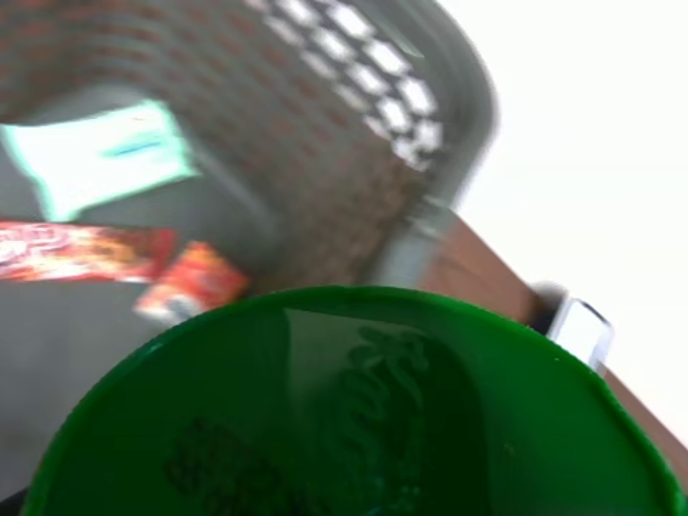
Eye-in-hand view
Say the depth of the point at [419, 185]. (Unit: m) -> around 0.263 m
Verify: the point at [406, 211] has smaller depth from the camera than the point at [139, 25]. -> yes
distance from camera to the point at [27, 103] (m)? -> around 0.366 m
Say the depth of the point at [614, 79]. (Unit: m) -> around 0.487 m
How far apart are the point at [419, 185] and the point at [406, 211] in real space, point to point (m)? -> around 0.030 m
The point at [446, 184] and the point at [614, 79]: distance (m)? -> around 0.368 m
